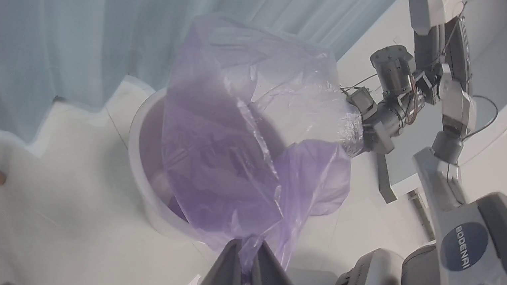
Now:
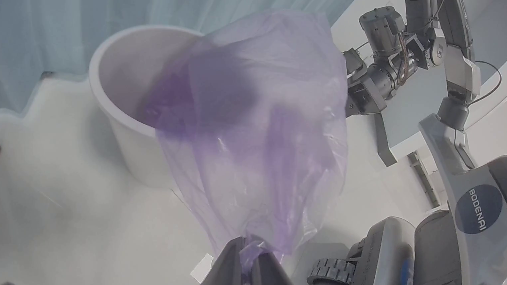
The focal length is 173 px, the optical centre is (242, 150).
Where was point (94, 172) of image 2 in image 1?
[111, 217]
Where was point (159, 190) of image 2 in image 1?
[178, 239]
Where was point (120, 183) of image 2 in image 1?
[138, 231]
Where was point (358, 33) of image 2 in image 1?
[364, 68]
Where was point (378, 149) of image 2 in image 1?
[380, 186]
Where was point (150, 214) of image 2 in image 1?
[169, 264]
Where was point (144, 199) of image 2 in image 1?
[163, 249]
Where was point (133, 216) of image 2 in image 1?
[152, 265]
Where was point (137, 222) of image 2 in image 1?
[156, 271]
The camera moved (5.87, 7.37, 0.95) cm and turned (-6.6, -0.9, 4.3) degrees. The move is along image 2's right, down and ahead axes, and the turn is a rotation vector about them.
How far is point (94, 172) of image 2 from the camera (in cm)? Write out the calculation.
In image 1: (111, 217)
Lens distortion: too large to triangulate
Estimated depth ≈ 28.3 cm
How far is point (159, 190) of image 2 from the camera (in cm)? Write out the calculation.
In image 1: (178, 239)
Lens distortion: too large to triangulate
Estimated depth ≈ 33.7 cm
